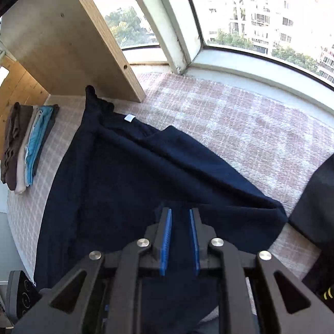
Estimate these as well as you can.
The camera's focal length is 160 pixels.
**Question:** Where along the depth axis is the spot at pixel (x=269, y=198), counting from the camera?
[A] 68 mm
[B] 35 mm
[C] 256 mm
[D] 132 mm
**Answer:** [D] 132 mm

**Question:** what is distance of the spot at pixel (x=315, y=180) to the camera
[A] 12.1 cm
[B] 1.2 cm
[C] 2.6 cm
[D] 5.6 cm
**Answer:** [A] 12.1 cm

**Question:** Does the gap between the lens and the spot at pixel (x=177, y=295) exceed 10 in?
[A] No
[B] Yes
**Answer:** [A] No

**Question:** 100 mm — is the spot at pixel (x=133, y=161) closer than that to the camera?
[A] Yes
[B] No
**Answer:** [B] No

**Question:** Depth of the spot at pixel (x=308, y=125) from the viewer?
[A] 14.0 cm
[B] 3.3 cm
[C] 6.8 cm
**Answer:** [A] 14.0 cm

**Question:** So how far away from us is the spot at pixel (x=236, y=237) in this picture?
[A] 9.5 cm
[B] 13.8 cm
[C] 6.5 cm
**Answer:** [B] 13.8 cm

